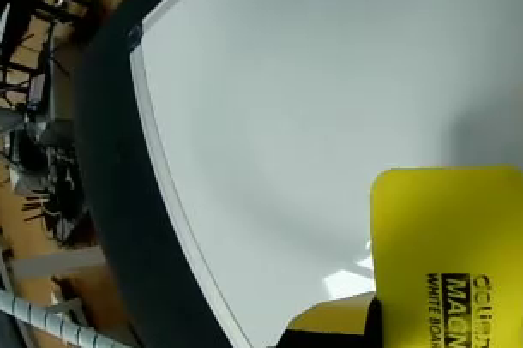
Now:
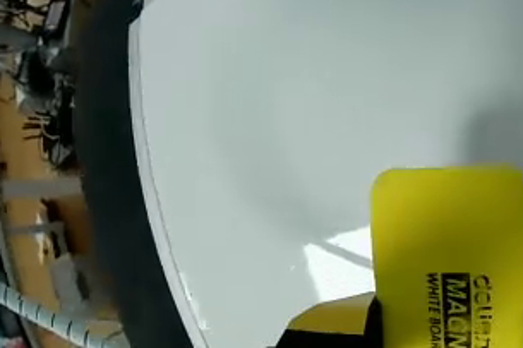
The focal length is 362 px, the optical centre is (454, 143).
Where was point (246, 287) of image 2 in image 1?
[306, 293]
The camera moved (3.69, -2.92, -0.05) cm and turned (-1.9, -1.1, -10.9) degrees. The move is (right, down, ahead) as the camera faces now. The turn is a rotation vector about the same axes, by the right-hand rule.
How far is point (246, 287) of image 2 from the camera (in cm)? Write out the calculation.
Same point in image 1: (306, 293)
Lens distortion: too large to triangulate
Estimated depth ≈ 19.6 cm
